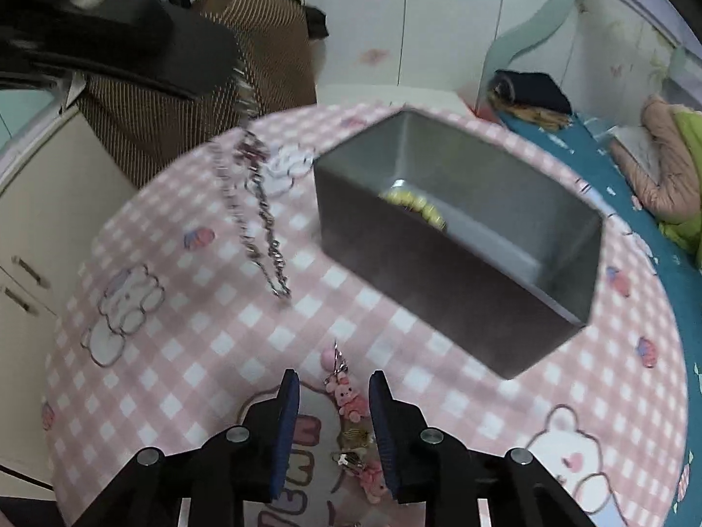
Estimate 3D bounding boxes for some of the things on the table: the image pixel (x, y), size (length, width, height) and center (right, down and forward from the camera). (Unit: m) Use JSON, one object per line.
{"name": "gray metal box", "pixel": [511, 277], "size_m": [0.150, 0.107, 0.067], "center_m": [0.067, -0.022, 0.162]}

